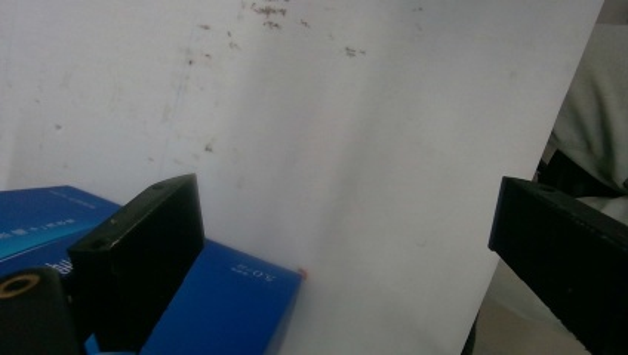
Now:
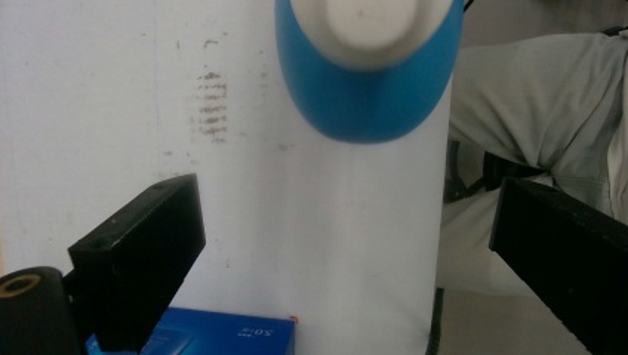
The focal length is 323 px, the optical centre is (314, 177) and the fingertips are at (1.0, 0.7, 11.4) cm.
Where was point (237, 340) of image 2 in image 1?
[229, 275]
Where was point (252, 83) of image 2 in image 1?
out of view
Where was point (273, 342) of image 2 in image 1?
[273, 291]
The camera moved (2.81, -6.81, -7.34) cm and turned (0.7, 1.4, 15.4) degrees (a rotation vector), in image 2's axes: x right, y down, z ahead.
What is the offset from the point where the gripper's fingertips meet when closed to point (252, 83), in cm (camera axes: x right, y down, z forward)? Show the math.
Same point in image 1: out of view, so can't triangulate
Depth by eye ≈ 32.6 cm
Right of the camera = (x - centre x) · depth / focal length = (252 - 314) · 32.6 / 323 = -6.3 cm
Down from the camera = (y - centre y) · depth / focal length = (83 - 177) · 32.6 / 323 = -9.5 cm
From the fingertips = (right, down, depth) - fingertips = (-6.3, -9.5, 32.6) - (1.0, 0.7, 11.4) = (-7.3, -10.2, 21.2) cm
Between the fingers? no
